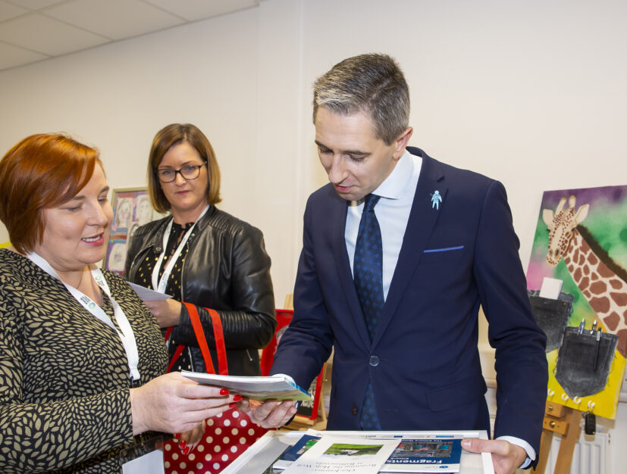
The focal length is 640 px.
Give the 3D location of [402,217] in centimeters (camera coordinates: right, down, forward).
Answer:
(22, -5, 161)

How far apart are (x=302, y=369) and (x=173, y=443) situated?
627 millimetres

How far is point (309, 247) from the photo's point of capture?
1.77 metres

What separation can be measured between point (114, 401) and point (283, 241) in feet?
8.99

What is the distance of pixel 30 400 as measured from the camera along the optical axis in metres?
1.32

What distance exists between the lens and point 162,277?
2477mm

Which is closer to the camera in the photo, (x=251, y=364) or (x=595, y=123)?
(x=251, y=364)

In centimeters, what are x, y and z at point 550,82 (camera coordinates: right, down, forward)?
(117, -76, 321)

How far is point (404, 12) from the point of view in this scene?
366cm

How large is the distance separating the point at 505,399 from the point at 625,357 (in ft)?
4.45

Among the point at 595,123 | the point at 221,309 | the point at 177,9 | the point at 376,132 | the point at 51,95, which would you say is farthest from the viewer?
the point at 51,95

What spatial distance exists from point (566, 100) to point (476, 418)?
7.00 ft

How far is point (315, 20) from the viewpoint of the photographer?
13.1 ft

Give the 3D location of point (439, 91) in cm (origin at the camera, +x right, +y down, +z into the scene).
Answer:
(69, -79, 354)

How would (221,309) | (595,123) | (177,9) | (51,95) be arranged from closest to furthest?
(221,309) → (595,123) → (177,9) → (51,95)

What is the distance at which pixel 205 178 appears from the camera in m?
2.63

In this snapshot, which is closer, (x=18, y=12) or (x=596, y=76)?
(x=596, y=76)

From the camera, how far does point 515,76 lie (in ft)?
10.9

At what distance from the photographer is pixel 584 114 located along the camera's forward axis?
312cm

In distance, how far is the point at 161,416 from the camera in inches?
49.4

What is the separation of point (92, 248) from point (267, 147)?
2590 millimetres

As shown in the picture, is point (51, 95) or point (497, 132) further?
point (51, 95)

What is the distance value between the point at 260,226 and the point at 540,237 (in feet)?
5.84
